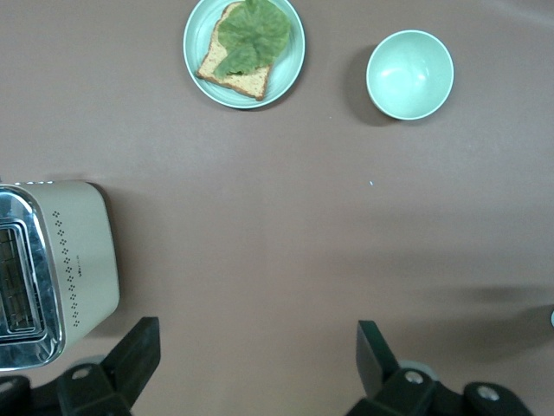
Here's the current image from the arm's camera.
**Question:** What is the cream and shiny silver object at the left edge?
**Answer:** A toaster

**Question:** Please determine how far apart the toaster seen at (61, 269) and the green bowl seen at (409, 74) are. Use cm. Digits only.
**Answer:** 61

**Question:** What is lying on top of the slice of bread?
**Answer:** A green leaf

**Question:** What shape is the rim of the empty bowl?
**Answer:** Round

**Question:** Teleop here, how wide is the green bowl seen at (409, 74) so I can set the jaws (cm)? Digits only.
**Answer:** 14

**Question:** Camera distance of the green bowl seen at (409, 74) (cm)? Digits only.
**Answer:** 56

